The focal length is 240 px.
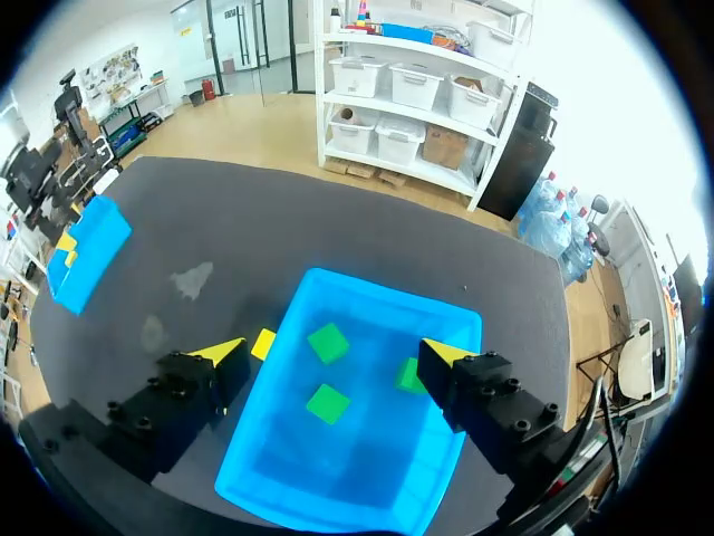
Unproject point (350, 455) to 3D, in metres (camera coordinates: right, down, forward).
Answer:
(0.008, 0.189, 0.171)

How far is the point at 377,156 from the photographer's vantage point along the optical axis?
4.619ft

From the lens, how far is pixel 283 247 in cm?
31.7

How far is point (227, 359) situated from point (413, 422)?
0.200 m

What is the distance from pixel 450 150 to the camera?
1269 millimetres

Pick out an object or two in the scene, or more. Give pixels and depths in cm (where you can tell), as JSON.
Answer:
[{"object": "green cubes", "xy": [325, 402], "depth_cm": 17.7}, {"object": "stray yellow cube", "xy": [264, 343]}]

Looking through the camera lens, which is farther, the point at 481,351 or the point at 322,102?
the point at 322,102

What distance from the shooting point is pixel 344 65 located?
3.185 ft

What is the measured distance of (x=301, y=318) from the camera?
0.693 ft

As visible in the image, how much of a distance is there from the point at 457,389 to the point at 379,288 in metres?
0.134

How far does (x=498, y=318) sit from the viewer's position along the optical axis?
257mm

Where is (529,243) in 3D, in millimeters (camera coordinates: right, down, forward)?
(1070, -93, 1040)

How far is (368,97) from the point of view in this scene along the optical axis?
1110mm

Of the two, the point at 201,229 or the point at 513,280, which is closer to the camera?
the point at 513,280

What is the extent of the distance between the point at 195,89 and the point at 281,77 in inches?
74.99

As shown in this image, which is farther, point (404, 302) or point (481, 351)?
point (481, 351)

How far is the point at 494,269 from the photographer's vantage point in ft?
0.984

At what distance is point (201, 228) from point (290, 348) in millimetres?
264
